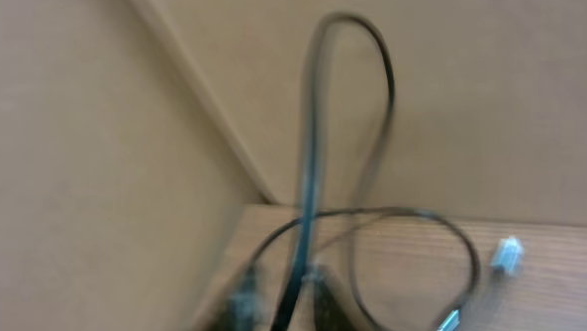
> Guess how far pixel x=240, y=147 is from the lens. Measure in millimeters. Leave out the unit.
409
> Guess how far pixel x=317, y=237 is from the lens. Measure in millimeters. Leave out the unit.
405
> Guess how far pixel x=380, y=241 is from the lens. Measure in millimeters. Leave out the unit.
369
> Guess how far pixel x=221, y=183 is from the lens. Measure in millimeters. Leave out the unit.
456
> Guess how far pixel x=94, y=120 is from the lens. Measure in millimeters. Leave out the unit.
303
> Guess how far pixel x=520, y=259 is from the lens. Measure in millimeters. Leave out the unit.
304
